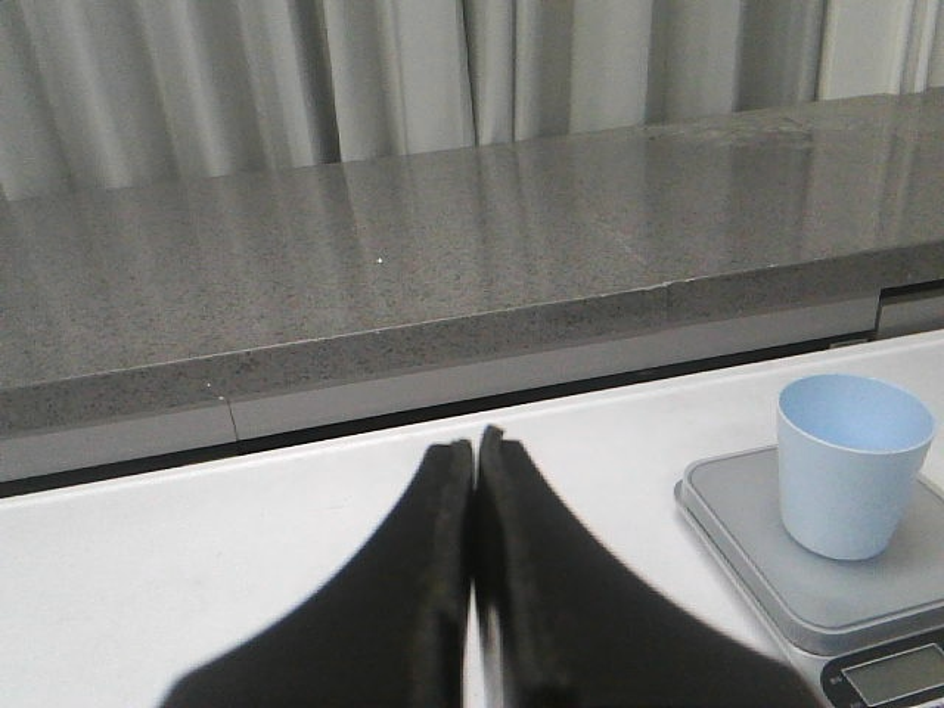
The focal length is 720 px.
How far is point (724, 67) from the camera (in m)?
1.206
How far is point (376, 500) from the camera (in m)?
0.537
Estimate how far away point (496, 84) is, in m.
1.136
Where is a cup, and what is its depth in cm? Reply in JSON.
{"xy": [853, 434], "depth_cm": 42.1}
